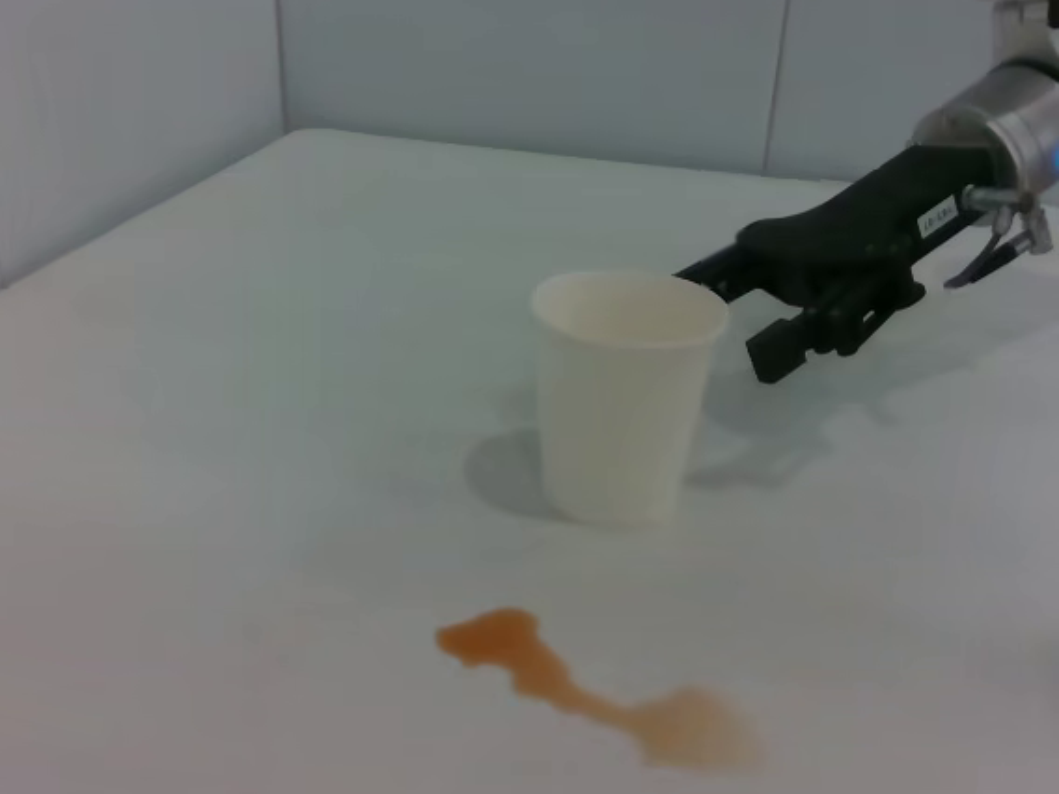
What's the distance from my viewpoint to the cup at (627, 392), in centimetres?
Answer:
38.9 centimetres
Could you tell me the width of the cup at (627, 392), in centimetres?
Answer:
5.9 centimetres
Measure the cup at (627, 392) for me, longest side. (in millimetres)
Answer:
97 millimetres
